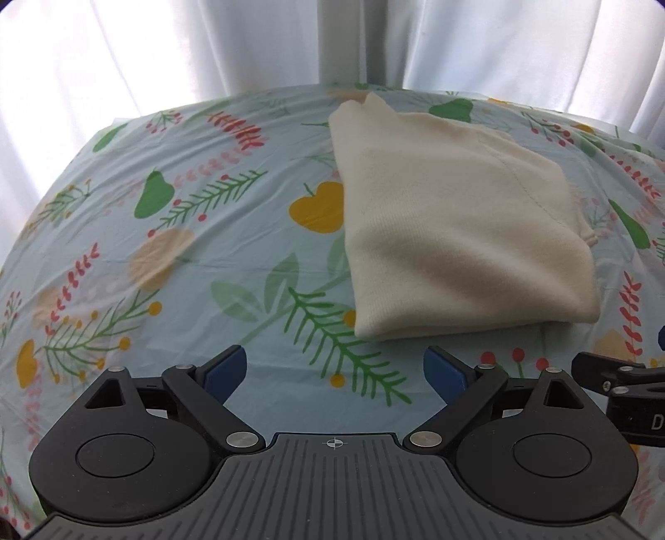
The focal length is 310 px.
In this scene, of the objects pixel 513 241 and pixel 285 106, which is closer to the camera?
pixel 513 241

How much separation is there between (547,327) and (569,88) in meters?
0.509

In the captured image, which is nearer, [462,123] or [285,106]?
[462,123]

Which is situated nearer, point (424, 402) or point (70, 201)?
point (424, 402)

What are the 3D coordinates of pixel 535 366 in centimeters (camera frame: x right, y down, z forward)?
(15.2, 6.9, 19.0)

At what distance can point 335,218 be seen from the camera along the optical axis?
0.927 ft

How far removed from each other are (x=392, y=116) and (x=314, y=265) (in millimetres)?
200

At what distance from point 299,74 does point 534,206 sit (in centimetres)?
41.2

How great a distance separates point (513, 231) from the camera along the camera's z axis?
20.1 cm

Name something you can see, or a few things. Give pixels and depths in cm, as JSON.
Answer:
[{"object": "cream knit garment", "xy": [453, 216], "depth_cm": 20.8}, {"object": "flowered tablecloth", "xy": [187, 249], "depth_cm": 27.6}]

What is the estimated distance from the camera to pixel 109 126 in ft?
1.574

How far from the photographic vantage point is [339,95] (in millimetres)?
398

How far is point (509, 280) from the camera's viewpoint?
0.181 m

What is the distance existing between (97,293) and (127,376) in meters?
0.253

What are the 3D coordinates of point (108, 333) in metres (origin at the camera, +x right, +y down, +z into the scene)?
(-0.207, 0.054, 0.230)

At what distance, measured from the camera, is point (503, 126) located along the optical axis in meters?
0.355

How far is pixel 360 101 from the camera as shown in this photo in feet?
1.267

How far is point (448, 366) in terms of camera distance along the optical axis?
0.369 ft
